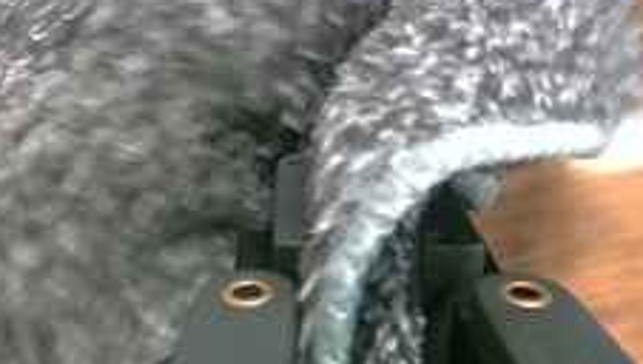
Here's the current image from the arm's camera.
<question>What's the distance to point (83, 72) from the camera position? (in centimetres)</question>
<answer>10.6 cm.</answer>
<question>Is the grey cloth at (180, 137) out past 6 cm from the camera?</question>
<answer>Yep.</answer>
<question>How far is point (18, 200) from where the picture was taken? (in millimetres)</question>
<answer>101 mm.</answer>
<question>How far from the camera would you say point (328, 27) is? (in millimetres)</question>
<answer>111 mm.</answer>
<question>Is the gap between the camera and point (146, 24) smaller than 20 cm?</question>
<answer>Yep.</answer>
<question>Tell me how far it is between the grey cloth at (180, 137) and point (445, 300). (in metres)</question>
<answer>0.052 m.</answer>
